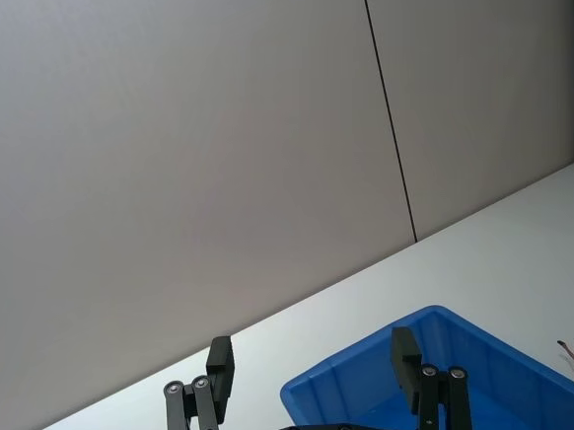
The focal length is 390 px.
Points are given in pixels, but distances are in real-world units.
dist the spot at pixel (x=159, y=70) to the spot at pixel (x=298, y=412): 413 millimeters
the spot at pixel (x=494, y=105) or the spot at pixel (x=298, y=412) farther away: The spot at pixel (x=494, y=105)
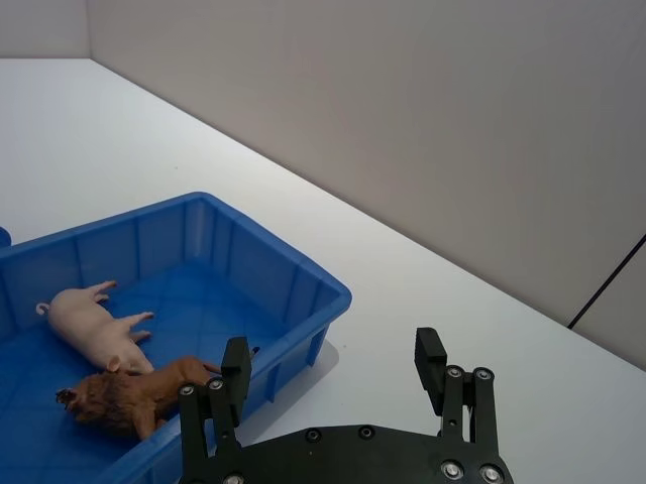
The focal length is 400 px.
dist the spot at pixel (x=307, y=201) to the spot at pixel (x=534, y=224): 277 millimeters
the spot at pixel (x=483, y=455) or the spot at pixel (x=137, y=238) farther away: The spot at pixel (x=137, y=238)
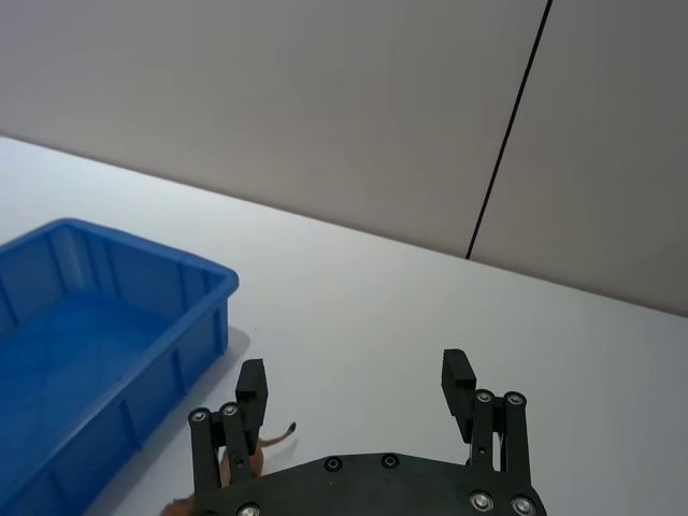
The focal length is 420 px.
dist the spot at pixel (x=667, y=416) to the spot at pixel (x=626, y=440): 54 millimeters
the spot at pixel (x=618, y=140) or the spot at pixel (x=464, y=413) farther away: The spot at pixel (x=618, y=140)
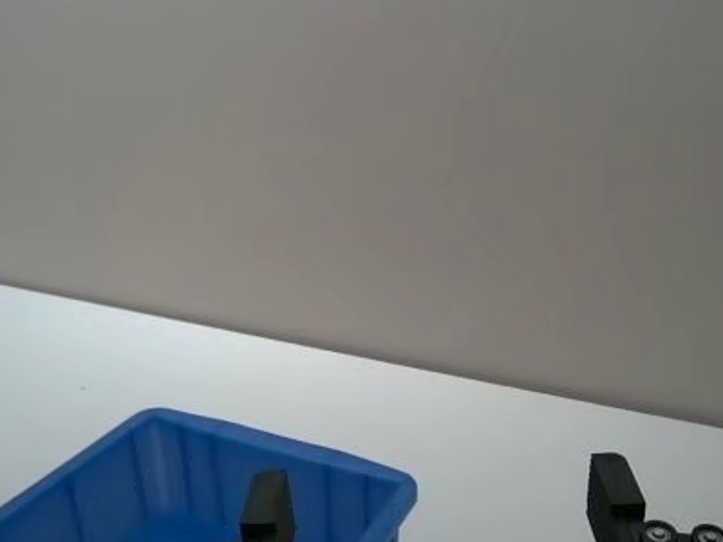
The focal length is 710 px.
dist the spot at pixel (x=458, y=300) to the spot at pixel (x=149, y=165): 318 millimeters
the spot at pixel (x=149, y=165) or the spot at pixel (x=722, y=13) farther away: The spot at pixel (x=149, y=165)
